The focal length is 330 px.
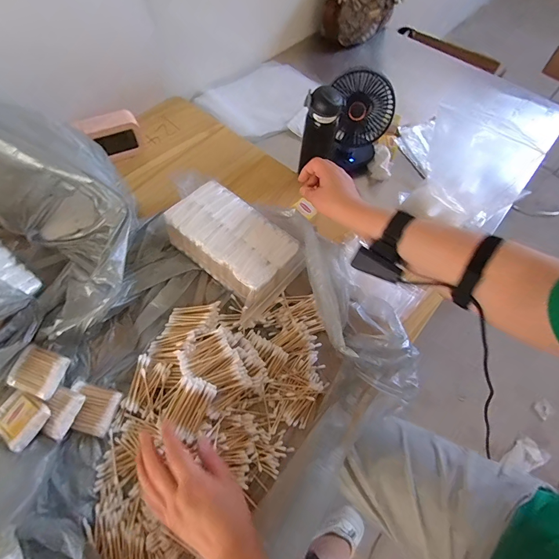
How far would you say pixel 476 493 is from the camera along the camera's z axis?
0.450m

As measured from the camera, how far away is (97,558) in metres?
0.378

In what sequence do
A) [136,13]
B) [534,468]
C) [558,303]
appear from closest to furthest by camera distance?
[558,303] → [136,13] → [534,468]

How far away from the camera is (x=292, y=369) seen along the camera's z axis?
50.7 centimetres

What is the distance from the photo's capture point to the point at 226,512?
0.343m

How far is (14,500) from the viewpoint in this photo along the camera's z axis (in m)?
0.358

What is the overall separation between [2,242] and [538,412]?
1.417 metres

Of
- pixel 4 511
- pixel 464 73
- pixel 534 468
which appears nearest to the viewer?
pixel 4 511

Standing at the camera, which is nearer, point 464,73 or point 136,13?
point 136,13

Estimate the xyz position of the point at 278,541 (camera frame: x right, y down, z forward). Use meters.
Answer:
(-0.002, 0.319, 0.405)

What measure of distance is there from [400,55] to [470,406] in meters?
1.229

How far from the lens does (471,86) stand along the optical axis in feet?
3.764

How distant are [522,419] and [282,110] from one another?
3.836 feet

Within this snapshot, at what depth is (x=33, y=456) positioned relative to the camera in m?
0.404

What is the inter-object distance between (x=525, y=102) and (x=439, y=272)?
3.630ft

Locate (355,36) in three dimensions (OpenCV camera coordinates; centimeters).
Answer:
(25.5, -81.4, 110.9)

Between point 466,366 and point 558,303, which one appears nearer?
point 558,303

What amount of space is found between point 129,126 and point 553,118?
1.370 meters

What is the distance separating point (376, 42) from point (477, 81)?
0.383 meters

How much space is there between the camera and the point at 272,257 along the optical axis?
1.727 feet

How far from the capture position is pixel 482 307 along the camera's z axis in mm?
395

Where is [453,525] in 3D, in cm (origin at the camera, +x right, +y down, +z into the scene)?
(23.0, 32.4, 43.7)

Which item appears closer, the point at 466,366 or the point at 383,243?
the point at 383,243
